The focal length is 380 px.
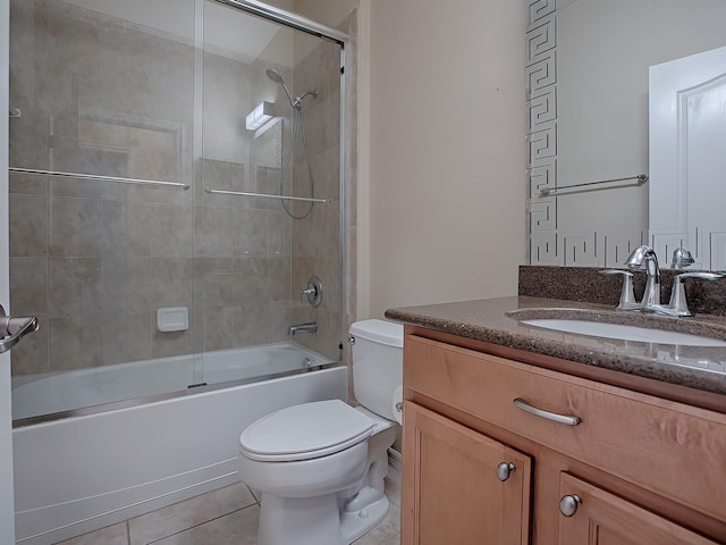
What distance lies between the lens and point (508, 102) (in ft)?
4.30

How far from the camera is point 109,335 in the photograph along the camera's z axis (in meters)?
2.05

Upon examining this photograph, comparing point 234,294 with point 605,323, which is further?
point 234,294

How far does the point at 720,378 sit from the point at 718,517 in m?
0.16

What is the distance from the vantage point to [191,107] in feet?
7.09

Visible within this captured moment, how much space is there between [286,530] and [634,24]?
5.92 feet

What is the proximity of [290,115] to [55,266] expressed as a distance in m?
1.49

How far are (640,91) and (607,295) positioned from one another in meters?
0.54

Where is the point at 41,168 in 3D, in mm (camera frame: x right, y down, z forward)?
(-1582, -510, 1871)

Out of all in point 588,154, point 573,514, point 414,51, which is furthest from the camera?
point 414,51

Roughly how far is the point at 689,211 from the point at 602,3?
0.64m

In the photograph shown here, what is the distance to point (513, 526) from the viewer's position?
2.17 ft

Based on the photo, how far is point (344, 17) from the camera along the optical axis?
82.7 inches

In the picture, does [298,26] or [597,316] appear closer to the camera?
[597,316]

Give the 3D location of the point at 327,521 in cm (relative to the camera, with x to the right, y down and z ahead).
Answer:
(-12, 86, 132)

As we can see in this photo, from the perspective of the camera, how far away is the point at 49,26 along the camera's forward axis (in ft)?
6.18

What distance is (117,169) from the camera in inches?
80.7

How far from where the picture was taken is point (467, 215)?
4.76 ft

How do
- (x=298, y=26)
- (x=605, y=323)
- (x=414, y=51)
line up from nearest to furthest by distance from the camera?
(x=605, y=323) → (x=414, y=51) → (x=298, y=26)

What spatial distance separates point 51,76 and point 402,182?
1.82 m

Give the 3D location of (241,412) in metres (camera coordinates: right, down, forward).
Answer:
(-0.57, 0.65, 1.76)

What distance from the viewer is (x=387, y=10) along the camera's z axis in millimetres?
1837

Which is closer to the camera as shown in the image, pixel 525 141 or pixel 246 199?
pixel 525 141
